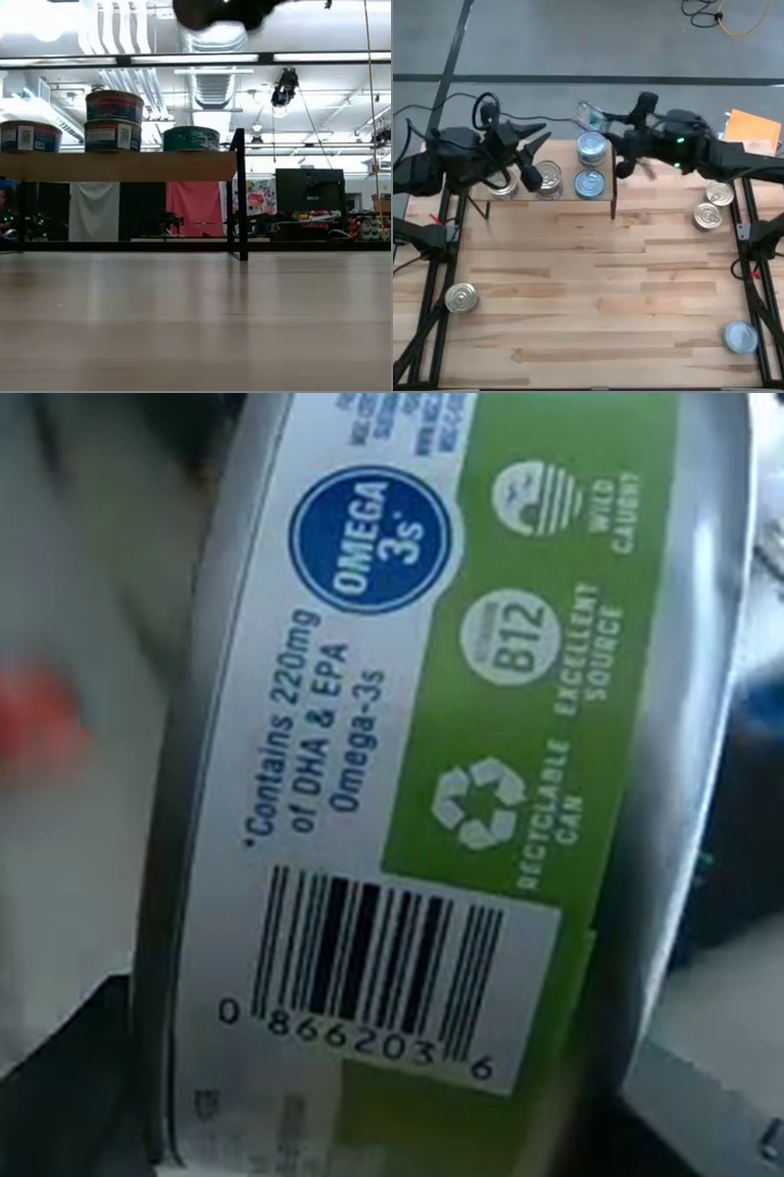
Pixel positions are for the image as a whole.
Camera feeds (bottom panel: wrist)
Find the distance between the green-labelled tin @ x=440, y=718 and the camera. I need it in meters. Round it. 0.07
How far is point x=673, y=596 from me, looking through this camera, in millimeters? 78
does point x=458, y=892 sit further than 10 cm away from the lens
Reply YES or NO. NO
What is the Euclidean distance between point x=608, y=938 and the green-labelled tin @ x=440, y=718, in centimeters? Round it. 2
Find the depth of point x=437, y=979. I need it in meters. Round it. 0.08
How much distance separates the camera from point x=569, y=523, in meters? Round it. 0.08
